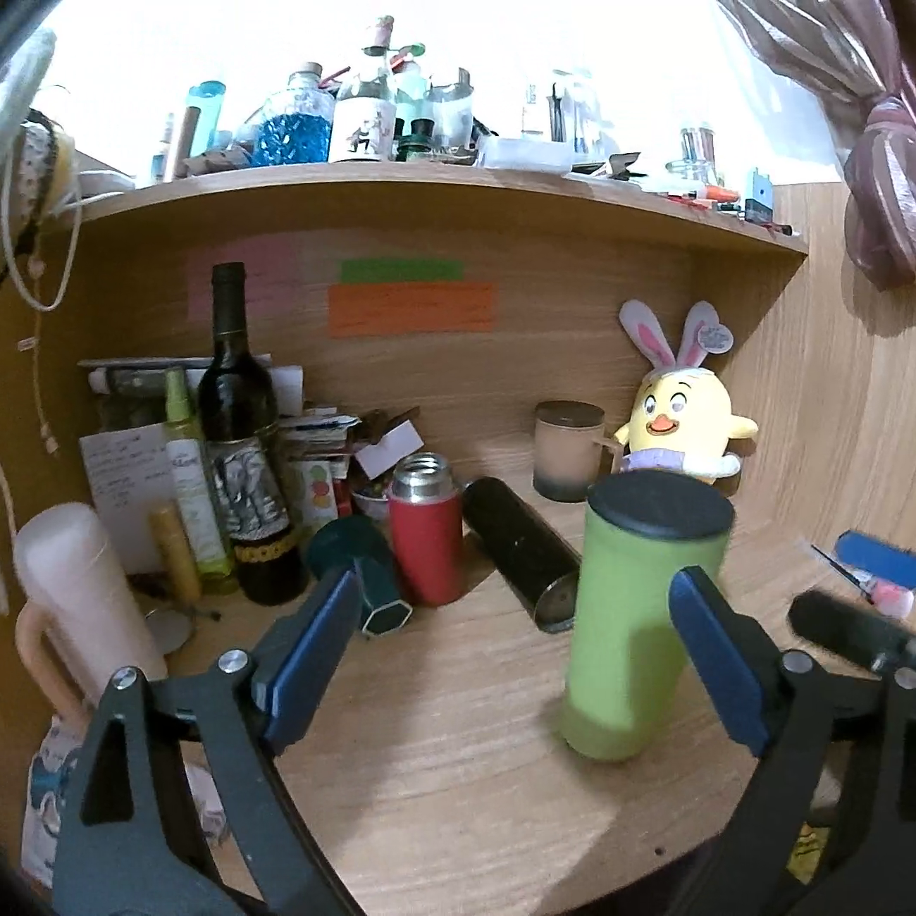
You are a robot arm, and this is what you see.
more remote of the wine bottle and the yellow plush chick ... the yellow plush chick
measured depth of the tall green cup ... 16.9 cm
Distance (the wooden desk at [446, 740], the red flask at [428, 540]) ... 15.7 cm
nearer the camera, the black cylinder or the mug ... the black cylinder
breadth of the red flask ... 6.0 cm
